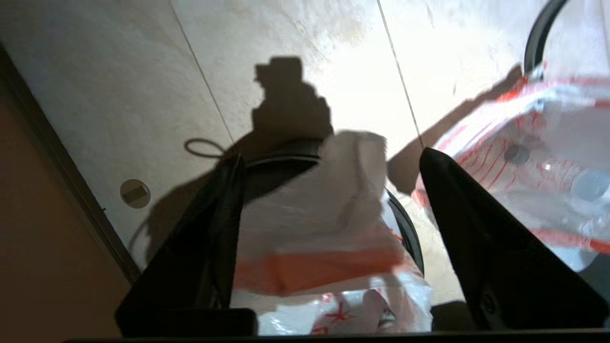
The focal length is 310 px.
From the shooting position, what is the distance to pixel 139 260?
2.148 ft

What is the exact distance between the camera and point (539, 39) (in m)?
0.512

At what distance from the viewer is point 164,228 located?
631 millimetres

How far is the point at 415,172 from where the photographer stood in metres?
0.587

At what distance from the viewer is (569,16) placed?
50.3cm

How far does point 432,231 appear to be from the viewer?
623 millimetres
